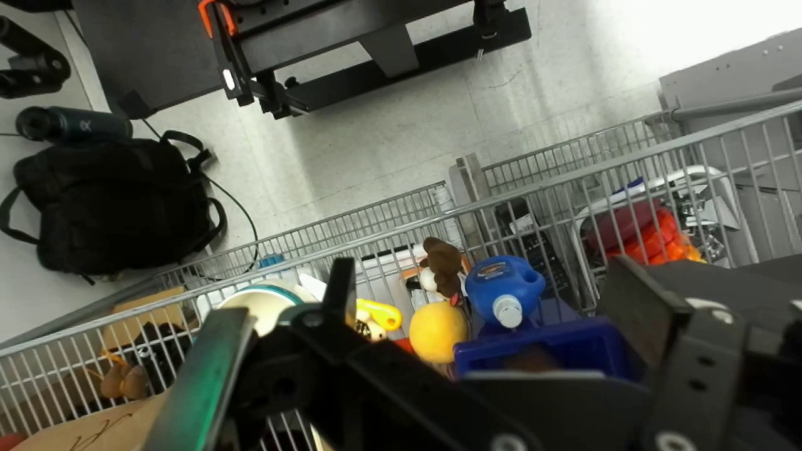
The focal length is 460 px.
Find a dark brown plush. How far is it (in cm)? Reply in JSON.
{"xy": [443, 259], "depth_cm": 48.3}
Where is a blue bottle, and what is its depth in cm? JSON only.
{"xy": [505, 285], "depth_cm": 42.5}
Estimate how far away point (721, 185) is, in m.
0.898
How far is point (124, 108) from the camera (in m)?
0.501
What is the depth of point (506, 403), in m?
0.089
